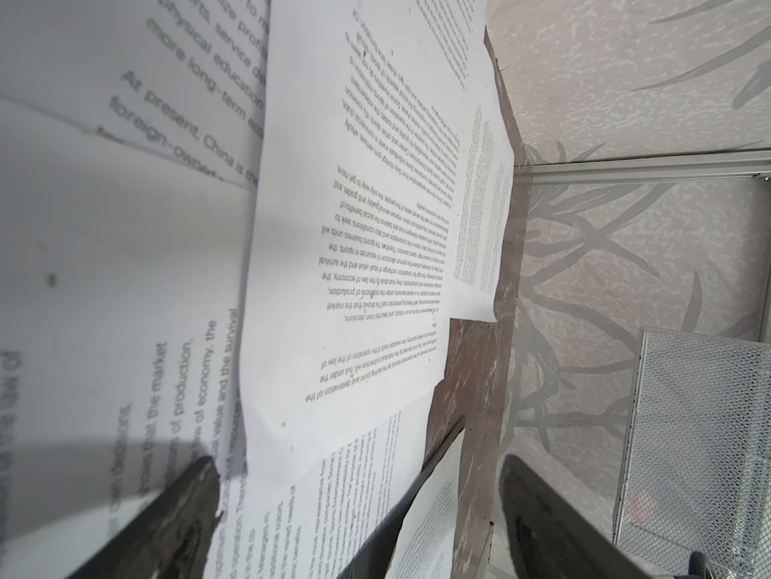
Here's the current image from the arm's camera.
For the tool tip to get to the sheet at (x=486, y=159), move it 129 mm to the right, 50 mm up and 273 mm forward.
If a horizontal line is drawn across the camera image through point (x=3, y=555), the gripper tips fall above it.
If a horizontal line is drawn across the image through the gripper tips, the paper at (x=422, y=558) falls below it.
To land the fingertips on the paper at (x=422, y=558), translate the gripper 58 mm to the right, 237 mm down and 92 mm forward.
